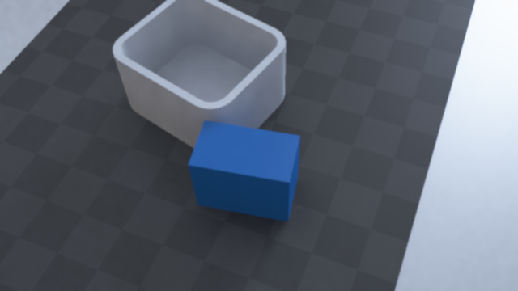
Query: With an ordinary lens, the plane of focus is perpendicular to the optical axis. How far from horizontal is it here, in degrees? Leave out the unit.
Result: 36
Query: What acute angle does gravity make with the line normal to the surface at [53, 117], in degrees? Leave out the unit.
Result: 0
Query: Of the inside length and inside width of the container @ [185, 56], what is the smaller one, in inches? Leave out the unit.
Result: 3.6
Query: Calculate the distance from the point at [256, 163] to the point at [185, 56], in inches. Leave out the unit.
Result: 7.1
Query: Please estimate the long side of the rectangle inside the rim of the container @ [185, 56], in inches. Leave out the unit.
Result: 4.2
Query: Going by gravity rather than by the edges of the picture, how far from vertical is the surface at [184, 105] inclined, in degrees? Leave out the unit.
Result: 0
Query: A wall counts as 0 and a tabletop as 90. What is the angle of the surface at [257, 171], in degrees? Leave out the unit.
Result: 90
